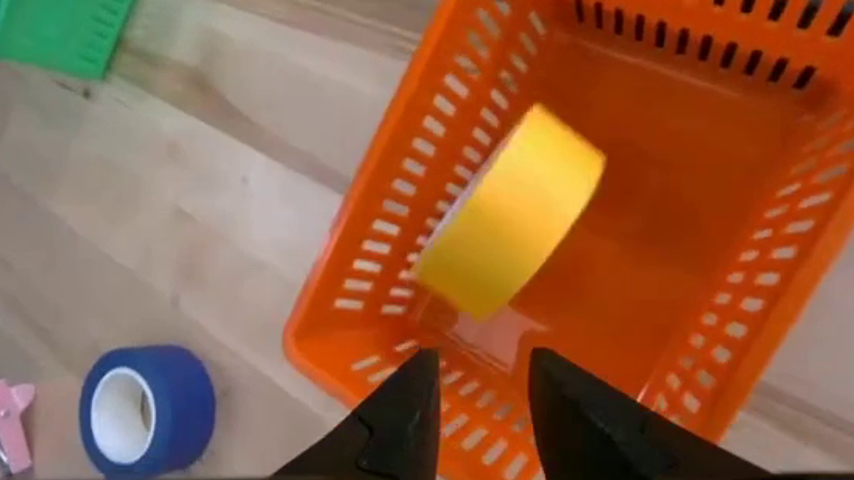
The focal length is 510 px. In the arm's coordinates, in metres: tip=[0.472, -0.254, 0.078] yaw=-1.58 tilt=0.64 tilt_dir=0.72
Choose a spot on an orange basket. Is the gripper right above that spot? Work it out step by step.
Orange basket: pixel (745, 204)
Going straight down, the gripper lands at: (569, 355)
Error right in the image: about 0.056 m
Error up in the image: about 0.048 m
Image right, in the arm's axes = (cos(yaw), sin(yaw)) = (cos(-1.58), sin(-1.58)) = (-0.009, -1.000)
Image up, in the arm's axes = (-sin(yaw), cos(yaw)) = (1.000, -0.009)
Move = error right * image right + error up * image up = 0.056 * (-0.009, -1.000) + 0.048 * (1.000, -0.009) = (0.047, -0.056) m
Goal = tip + move = (0.472, -0.254) + (0.047, -0.056) = (0.519, -0.310) m
Distance to move = sqrt(0.047^2 + (-0.056)^2) = 0.073 m
Lined up (within 0.02 m)? 0.073 >= 0.02, so no
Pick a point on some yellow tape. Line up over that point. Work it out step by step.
Yellow tape: pixel (511, 211)
Going straight down, the gripper lands at: (569, 355)
Error right in the image: about 0.002 m
Error up in the image: about 0.036 m
Image right, in the arm's axes = (cos(yaw), sin(yaw)) = (cos(-1.58), sin(-1.58)) = (-0.009, -1.000)
Image up, in the arm's axes = (-sin(yaw), cos(yaw)) = (1.000, -0.009)
Move = error right * image right + error up * image up = 0.002 * (-0.009, -1.000) + 0.036 * (1.000, -0.009) = (0.036, -0.002) m
Goal = tip + move = (0.472, -0.254) + (0.036, -0.002) = (0.508, -0.256) m
Distance to move = sqrt(0.036^2 + (-0.002)^2) = 0.036 m
Already lined up (within 0.02 m)? 0.036 >= 0.02, so no
